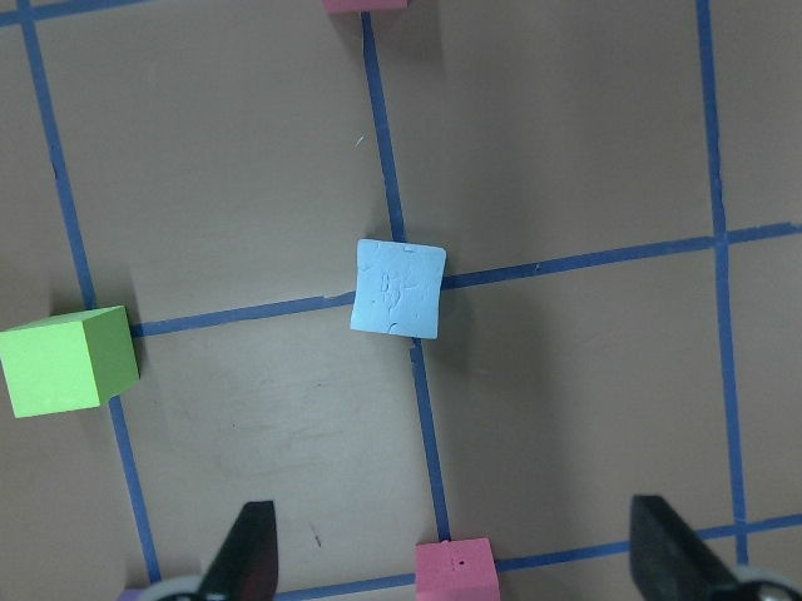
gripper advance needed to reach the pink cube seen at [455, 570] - 264 millimeters
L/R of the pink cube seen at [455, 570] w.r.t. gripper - Right
